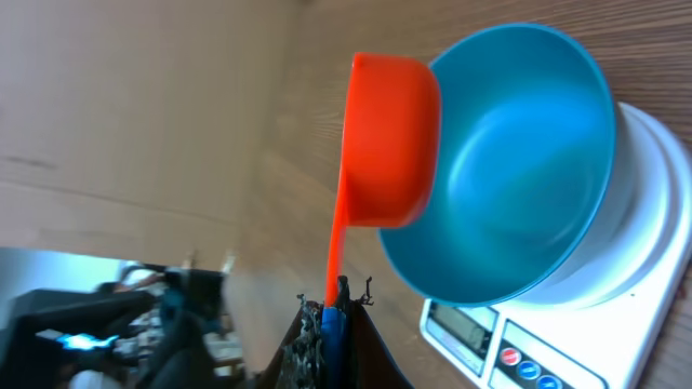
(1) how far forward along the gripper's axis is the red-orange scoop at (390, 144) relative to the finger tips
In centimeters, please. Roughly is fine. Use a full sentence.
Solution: The gripper's remaining advance to be level with the red-orange scoop at (390, 144) is 3 cm.
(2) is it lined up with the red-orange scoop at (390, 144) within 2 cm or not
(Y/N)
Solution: N
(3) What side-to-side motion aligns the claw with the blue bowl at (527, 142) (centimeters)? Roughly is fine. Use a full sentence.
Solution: The arm's lateral step to align the jaws with the blue bowl at (527, 142) is 13 cm right.
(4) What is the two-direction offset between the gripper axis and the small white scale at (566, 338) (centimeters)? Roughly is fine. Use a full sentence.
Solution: The alignment correction needed for the small white scale at (566, 338) in the tool frame is 14 cm right and 10 cm down.
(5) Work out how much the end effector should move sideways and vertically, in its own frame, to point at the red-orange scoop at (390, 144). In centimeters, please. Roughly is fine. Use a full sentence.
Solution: To line the gripper up with the red-orange scoop at (390, 144) in its own frame, it should move 1 cm right and 4 cm up.
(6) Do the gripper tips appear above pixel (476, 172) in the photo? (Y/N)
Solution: N.
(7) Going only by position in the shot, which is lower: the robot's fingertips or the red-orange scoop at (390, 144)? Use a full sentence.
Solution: The robot's fingertips are lower in the shot.
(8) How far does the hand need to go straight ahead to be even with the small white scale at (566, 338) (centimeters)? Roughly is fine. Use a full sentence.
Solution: In the pointing direction, the distance still to close between the jaws and the small white scale at (566, 338) is 9 cm.
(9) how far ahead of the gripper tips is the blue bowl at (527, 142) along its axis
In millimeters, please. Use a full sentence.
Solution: The fingertips would draw level with the blue bowl at (527, 142) after a forward move of 164 mm.
